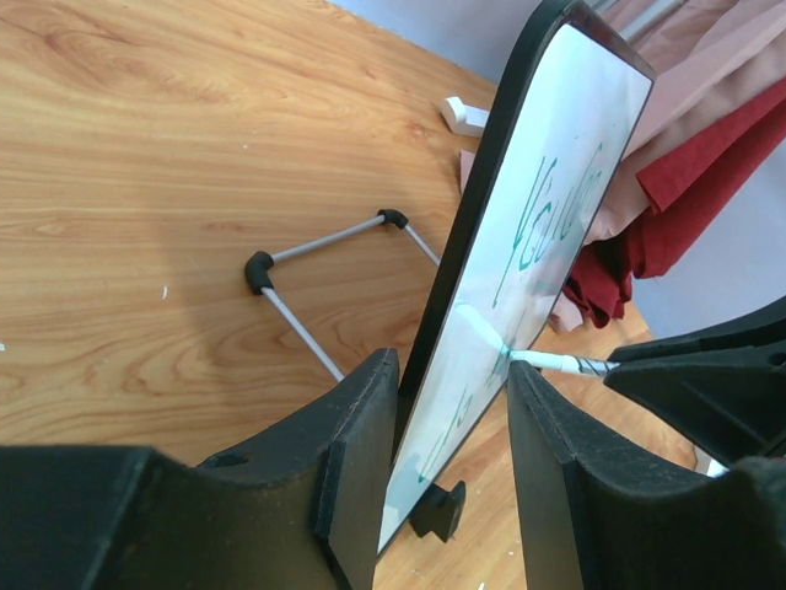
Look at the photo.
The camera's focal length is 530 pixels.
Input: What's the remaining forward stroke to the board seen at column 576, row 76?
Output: 0.057m.
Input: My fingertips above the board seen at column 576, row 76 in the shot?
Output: No.
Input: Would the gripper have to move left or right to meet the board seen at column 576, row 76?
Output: Easy: right.
